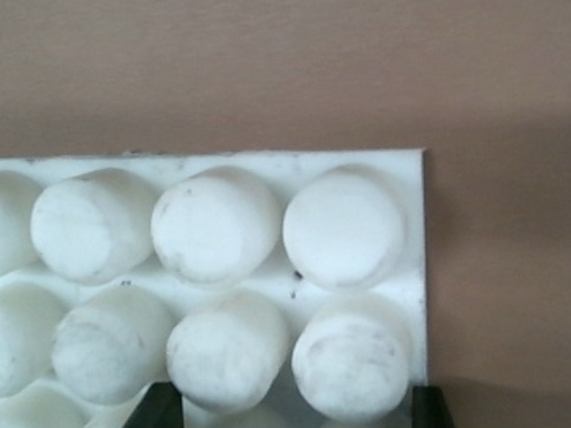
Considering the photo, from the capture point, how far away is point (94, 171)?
15.7 cm

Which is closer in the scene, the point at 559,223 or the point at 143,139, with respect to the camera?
the point at 559,223

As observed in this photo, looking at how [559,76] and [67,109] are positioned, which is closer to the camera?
[559,76]

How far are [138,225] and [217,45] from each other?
48 millimetres

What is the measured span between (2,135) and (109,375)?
7.3 centimetres

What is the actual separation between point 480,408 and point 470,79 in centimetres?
8.4

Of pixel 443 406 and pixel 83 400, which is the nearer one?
pixel 443 406

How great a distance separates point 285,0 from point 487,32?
4.8 centimetres

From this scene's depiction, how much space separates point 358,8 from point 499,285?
2.96 inches

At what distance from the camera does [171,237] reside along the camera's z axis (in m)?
0.140

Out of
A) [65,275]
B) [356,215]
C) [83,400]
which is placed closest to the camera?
[356,215]

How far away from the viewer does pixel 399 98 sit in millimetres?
143

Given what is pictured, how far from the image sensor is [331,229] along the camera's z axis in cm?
13.0

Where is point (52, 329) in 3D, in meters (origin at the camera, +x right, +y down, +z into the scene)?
(-0.061, 0.030, 0.168)

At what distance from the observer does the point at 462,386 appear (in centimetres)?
15.7

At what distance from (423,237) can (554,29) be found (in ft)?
0.185

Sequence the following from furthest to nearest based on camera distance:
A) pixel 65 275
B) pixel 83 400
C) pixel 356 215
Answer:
pixel 83 400 → pixel 65 275 → pixel 356 215

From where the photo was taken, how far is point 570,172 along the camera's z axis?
0.137 metres

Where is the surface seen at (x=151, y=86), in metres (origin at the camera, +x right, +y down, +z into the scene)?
(-0.034, -0.033, 0.159)

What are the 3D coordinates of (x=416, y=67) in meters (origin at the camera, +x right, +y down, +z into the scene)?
(0.031, -0.035, 0.140)

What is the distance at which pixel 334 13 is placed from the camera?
14.3cm

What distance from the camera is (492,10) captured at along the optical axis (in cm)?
13.3

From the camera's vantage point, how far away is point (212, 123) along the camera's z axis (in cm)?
15.7
